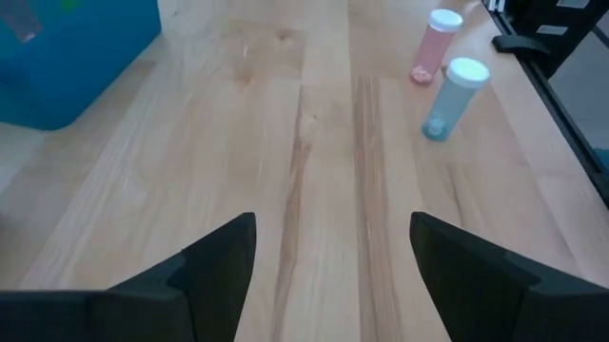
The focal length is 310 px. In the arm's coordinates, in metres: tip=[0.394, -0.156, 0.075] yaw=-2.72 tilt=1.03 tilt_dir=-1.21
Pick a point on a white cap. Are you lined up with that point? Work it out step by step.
White cap: at (468, 72)
Going straight down, the gripper lands at: (312, 298)
Error right in the picture ~ 0.100 m
Error up in the picture ~ 0.128 m
Picture right, in the arm's axes = (cos(yaw), sin(yaw)) = (cos(-2.72), sin(-2.72)) = (-0.912, -0.409)
Picture up, in the arm's axes = (-sin(yaw), cos(yaw)) = (0.409, -0.912)
Move = error right * picture right + error up * picture up = 0.100 * (-0.912, -0.409) + 0.128 * (0.409, -0.912) = (-0.039, -0.158) m
Goal = tip + move = (0.394, -0.156) + (-0.039, -0.158) = (0.355, -0.314) m
Distance to move = sqrt((-0.039)**2 + (-0.158)**2) = 0.163 m
Lined up (within 0.02 m)? 0.163 >= 0.02, so no
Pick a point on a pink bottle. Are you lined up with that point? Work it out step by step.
Pink bottle: at (444, 24)
Going straight down, the gripper lands at: (312, 298)
Error right in the picture ~ 0.104 m
Error up in the picture ~ 0.197 m
Picture right, in the arm's axes = (cos(yaw), sin(yaw)) = (cos(-2.72), sin(-2.72)) = (-0.912, -0.409)
Picture up, in the arm's axes = (-sin(yaw), cos(yaw)) = (0.409, -0.912)
Move = error right * picture right + error up * picture up = 0.104 * (-0.912, -0.409) + 0.197 * (0.409, -0.912) = (-0.014, -0.222) m
Goal = tip + move = (0.394, -0.156) + (-0.014, -0.222) = (0.380, -0.378) m
Distance to move = sqrt((-0.014)**2 + (-0.222)**2) = 0.222 m
Lined up (within 0.02 m)? 0.222 >= 0.02, so no
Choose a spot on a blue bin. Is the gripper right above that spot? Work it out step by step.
Blue bin: at (60, 67)
Going straight down, the gripper lands at: (312, 298)
Error right in the picture ~ -0.180 m
Error up in the picture ~ 0.140 m
Picture right, in the arm's axes = (cos(yaw), sin(yaw)) = (cos(-2.72), sin(-2.72)) = (-0.912, -0.409)
Picture up, in the arm's axes = (-sin(yaw), cos(yaw)) = (0.409, -0.912)
Move = error right * picture right + error up * picture up = -0.180 * (-0.912, -0.409) + 0.140 * (0.409, -0.912) = (0.221, -0.054) m
Goal = tip + move = (0.394, -0.156) + (0.221, -0.054) = (0.615, -0.210) m
Distance to move = sqrt(0.221**2 + (-0.054)**2) = 0.228 m
Lined up (within 0.02 m)? 0.228 >= 0.02, so no
